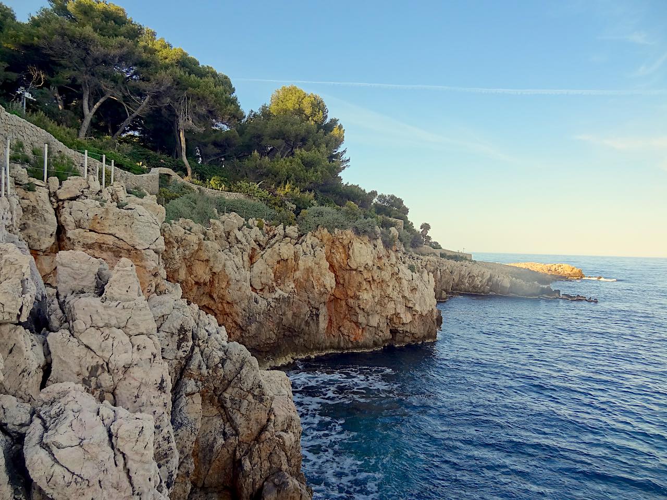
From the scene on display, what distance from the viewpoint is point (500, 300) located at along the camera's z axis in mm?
57875

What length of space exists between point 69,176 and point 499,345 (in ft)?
108

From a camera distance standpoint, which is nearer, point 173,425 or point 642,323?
point 173,425

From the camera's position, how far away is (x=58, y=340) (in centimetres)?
832

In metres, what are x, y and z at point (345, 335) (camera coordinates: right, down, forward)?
(0.91, 6.58, 30.02)

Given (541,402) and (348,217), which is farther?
(348,217)

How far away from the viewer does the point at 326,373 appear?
25000 mm

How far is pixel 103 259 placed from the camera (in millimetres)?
13891

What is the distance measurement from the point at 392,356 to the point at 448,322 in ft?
47.0

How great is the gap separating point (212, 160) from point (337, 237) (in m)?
27.5

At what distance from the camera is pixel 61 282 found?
32.0 ft

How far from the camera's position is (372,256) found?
3095 cm

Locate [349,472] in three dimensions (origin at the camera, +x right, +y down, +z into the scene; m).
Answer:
(0.64, 8.68, 15.15)

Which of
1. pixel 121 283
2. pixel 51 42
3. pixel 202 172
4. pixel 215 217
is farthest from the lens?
pixel 202 172

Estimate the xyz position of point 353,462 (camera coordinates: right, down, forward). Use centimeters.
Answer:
(82, 863, 1581)

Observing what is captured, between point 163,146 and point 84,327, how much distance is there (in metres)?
44.9

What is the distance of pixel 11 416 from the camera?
6613 mm

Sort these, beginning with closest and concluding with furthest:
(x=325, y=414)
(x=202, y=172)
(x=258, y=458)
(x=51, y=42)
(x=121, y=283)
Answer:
1. (x=121, y=283)
2. (x=258, y=458)
3. (x=325, y=414)
4. (x=51, y=42)
5. (x=202, y=172)

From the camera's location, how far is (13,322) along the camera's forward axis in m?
7.49

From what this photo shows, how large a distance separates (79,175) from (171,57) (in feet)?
106

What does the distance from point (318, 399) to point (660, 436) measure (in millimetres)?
16890

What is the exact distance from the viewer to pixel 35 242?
41.8 ft

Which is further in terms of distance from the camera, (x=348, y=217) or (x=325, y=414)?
(x=348, y=217)
